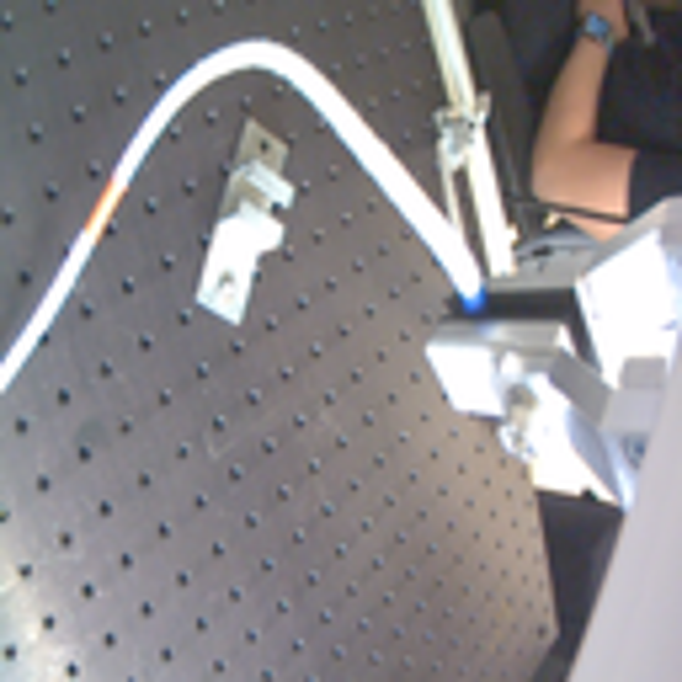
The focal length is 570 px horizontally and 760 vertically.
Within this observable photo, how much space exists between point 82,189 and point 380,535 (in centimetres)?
25.7

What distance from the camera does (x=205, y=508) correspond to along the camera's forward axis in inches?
12.18

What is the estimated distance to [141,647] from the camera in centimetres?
28.4

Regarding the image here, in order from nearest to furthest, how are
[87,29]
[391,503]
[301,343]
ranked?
[87,29], [301,343], [391,503]

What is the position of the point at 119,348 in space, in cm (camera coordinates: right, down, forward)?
(-11.3, 0.1, 28.1)

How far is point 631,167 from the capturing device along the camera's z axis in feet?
2.022

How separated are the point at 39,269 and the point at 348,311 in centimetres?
19.4

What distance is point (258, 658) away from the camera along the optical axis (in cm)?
32.8

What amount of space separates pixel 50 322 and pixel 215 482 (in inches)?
4.47

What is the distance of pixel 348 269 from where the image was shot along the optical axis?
37.2cm

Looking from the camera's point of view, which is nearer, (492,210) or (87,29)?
(87,29)

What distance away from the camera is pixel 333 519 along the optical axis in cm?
36.2

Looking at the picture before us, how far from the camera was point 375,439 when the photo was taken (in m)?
0.384

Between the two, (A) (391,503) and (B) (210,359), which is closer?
(B) (210,359)

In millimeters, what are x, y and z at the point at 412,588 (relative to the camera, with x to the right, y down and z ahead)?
(56, 136, 407)

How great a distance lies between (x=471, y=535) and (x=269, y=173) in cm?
28.0

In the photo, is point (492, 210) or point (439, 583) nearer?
point (439, 583)

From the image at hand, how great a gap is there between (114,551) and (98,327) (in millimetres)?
89

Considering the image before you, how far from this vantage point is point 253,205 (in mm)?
324

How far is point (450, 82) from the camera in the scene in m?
0.446

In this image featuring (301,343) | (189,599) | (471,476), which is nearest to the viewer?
(189,599)

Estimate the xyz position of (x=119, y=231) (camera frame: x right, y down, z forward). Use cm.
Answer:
(-11.4, -4.5, 28.1)

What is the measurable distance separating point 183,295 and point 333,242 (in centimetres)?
10.6
